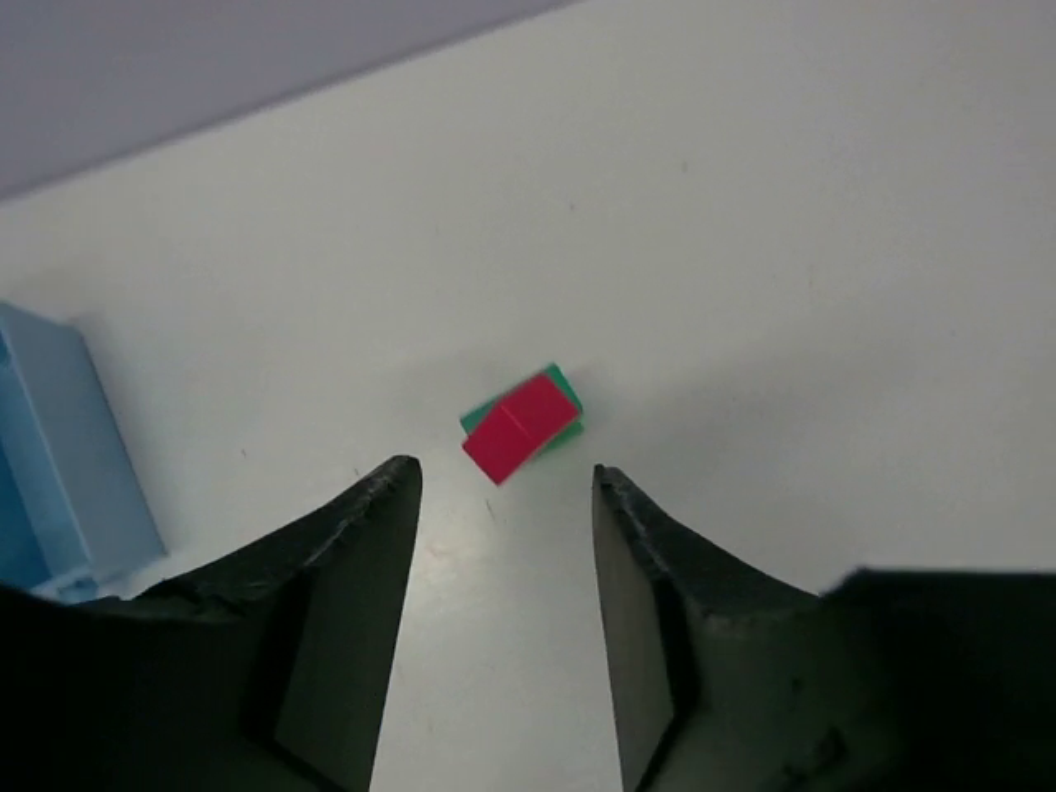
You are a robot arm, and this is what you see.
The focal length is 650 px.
Looking at the red block @ (530, 416), how wide is it? No need to be exact. Say it as you would aloud. Three centimetres
If you measured straight from the green block @ (474, 416) to the red block @ (530, 416) with a ruler, what would you get? No need to be exact. Say it as you would aloud. Five centimetres
Depth to the light blue box @ (78, 528), please. No need to be exact. Say it as you would aloud. Thirty-three centimetres
What would a ruler say the red block @ (530, 416) is, lengthwise? No need to be exact. Say it as you would aloud. Six centimetres
Let me know the depth of the green block @ (474, 416). No need to be exact. Say it as you would aloud. Thirty-six centimetres
